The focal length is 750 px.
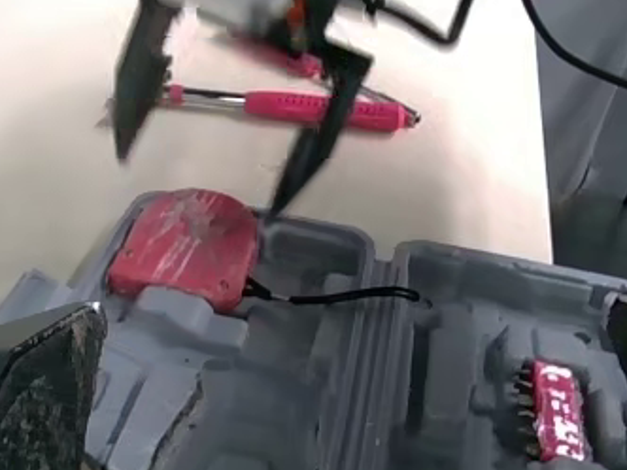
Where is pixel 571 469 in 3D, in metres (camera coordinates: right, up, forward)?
(0.087, -0.079, 0.251)

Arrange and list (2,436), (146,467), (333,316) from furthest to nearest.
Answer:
1. (333,316)
2. (146,467)
3. (2,436)

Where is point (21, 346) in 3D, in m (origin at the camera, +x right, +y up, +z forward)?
(-0.030, -0.011, 0.075)

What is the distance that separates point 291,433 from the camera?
10.36 inches

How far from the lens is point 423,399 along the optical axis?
0.915ft

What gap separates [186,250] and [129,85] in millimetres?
83

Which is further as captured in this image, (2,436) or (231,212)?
(231,212)

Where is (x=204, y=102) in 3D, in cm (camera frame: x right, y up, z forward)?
(-6.9, 8.4, 47.3)

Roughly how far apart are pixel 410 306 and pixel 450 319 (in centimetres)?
1.7

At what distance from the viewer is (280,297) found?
317 mm

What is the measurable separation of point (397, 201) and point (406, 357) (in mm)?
131

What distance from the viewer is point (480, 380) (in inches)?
11.40

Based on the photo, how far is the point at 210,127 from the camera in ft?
1.482

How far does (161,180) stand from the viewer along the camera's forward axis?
402 mm

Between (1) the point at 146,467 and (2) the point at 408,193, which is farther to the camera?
(2) the point at 408,193

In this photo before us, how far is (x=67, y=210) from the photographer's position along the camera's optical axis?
0.372 m

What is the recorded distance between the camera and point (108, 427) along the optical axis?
261 millimetres

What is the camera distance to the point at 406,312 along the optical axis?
31.4 centimetres

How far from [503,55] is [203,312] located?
0.365m

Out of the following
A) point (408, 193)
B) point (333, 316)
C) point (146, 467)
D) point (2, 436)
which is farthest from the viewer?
point (408, 193)

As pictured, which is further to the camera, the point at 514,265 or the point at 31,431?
the point at 514,265

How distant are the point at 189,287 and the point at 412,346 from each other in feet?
0.309
